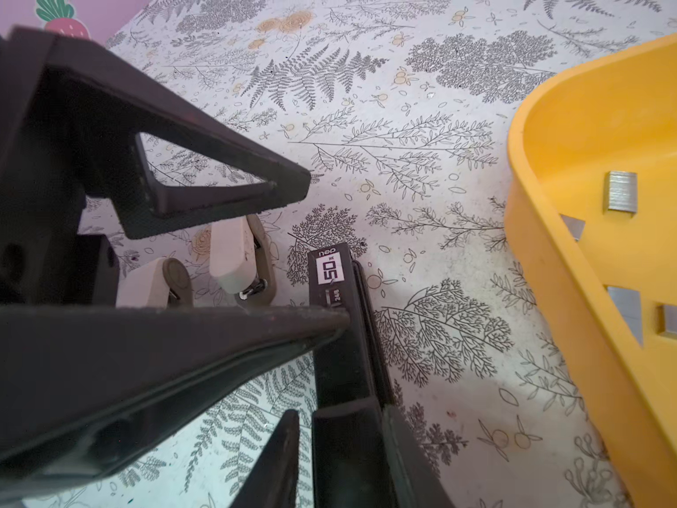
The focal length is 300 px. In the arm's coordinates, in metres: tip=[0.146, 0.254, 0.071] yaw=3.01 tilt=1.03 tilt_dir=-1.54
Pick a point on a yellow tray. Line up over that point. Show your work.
Yellow tray: at (661, 111)
Where the gripper would land: (339, 426)
Gap right in the image: about 0.168 m
Gap up in the image: about 0.134 m
Image right, in the arm's axes = (cos(yaw), sin(yaw)) = (cos(3.01), sin(3.01)) = (-0.991, 0.131)
Image up, in the arm's axes = (-sin(yaw), cos(yaw)) = (-0.131, -0.991)
Move = gap right * image right + gap up * image up = 0.168 * (-0.991, 0.131) + 0.134 * (-0.131, -0.991) = (-0.184, -0.111) m
Goal = tip + move = (0.146, 0.254) + (-0.184, -0.111) = (-0.038, 0.143) m
Length of the move = sqrt((-0.184)^2 + (-0.111)^2) = 0.215 m
Lined up before the move (within 0.02 m)? 0.215 >= 0.02, so no
